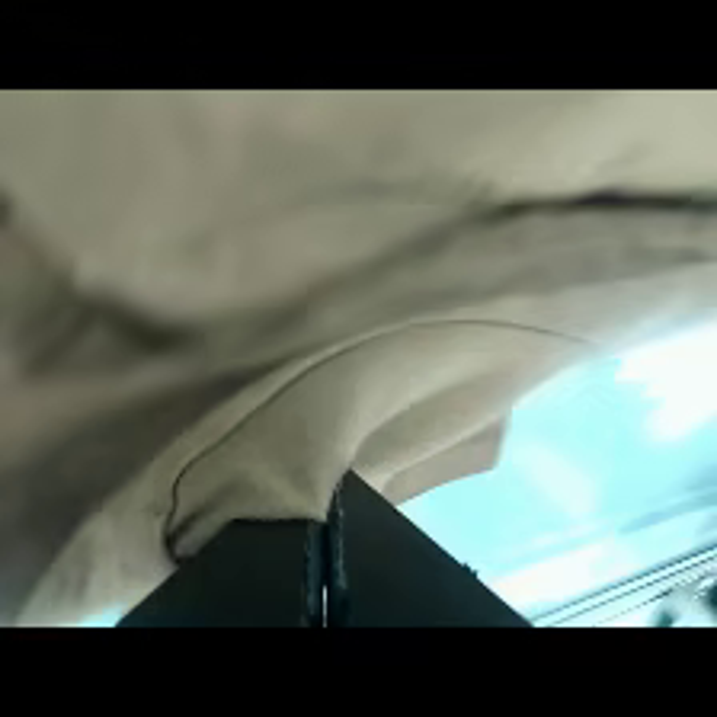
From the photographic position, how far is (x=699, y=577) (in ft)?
2.063
